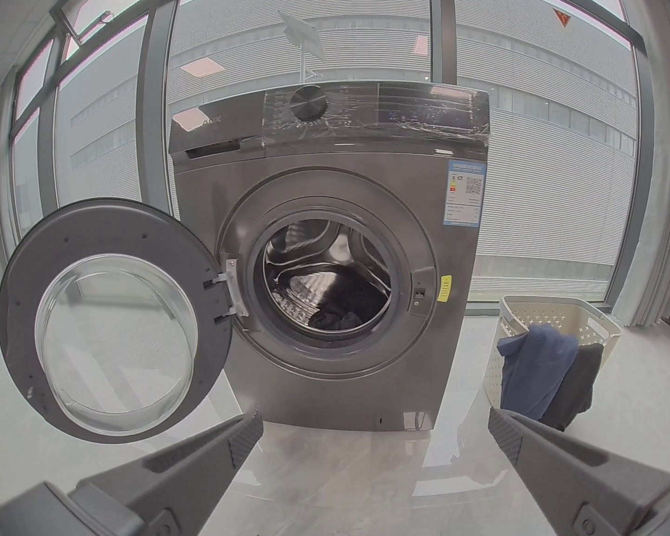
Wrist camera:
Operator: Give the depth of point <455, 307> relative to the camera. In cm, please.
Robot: 42.6 cm or so.
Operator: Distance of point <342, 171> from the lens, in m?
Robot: The camera is 0.385 m from point <342, 171>.
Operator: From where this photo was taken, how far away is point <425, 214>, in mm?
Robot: I'd say 381 mm.
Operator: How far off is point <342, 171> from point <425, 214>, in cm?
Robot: 15.4 cm
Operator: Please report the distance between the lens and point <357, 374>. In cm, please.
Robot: The depth is 52.2 cm.
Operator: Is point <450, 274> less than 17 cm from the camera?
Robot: No.
